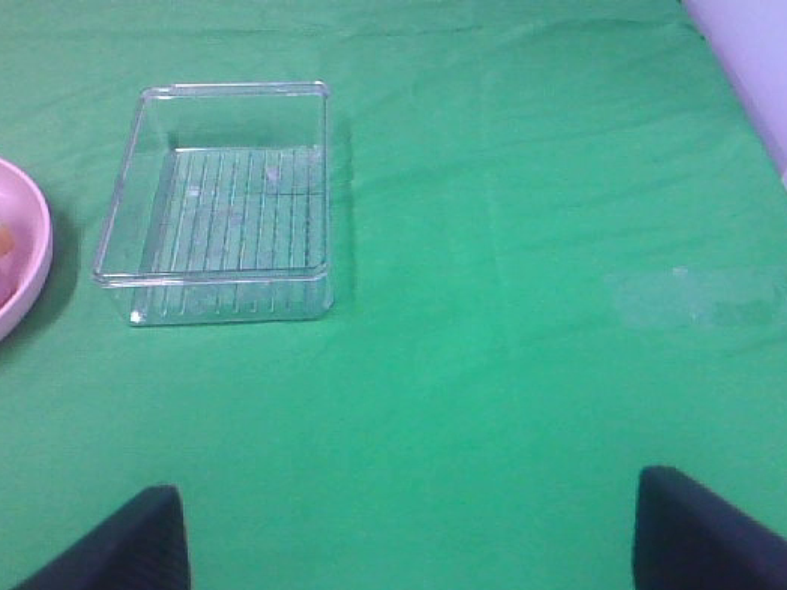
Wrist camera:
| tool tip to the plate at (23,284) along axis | 12.7in. |
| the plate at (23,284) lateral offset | Left 8.3in. |
